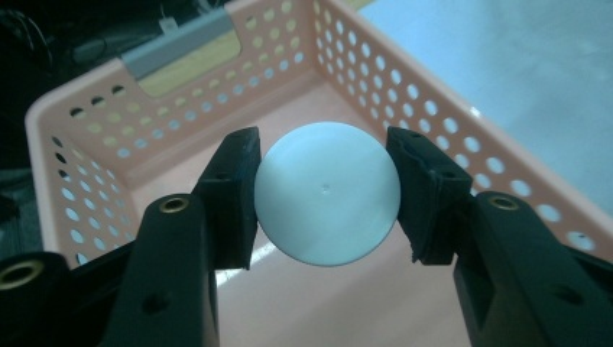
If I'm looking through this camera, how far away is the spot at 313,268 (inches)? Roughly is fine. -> about 8 in
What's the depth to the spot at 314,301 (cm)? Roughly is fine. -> about 20 cm
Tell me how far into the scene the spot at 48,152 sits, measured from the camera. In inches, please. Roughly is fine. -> about 7 in
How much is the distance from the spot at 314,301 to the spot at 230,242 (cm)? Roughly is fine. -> about 13 cm
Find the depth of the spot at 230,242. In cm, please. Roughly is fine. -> about 8 cm
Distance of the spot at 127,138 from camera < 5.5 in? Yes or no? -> no
